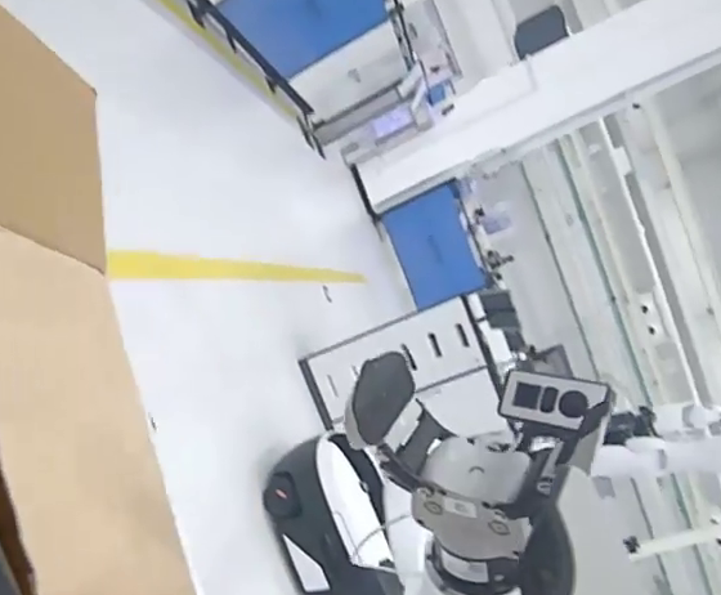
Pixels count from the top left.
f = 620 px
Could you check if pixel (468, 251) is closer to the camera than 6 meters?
nope
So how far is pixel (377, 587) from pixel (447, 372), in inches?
50
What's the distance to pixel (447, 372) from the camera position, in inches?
123
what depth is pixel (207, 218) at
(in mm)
2862
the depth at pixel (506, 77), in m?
7.67
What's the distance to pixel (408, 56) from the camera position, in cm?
593
